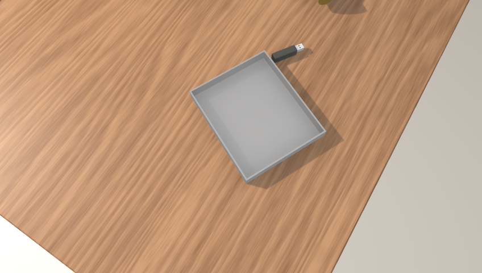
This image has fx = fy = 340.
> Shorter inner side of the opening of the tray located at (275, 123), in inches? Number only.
5
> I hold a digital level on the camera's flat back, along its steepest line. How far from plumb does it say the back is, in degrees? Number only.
70
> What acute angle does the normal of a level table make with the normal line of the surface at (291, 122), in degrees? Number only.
0
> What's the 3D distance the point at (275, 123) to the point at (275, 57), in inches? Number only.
4
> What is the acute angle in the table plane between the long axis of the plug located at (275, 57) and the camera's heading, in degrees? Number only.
67
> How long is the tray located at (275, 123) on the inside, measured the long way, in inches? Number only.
6
